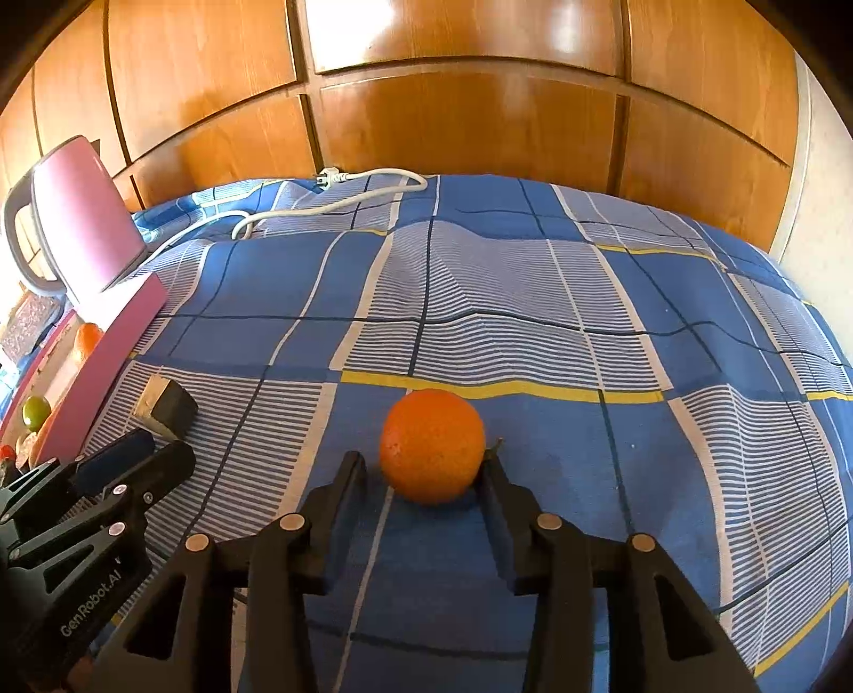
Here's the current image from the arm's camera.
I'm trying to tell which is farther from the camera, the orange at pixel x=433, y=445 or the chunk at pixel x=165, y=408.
chunk

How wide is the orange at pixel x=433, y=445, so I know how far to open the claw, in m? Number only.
0.034

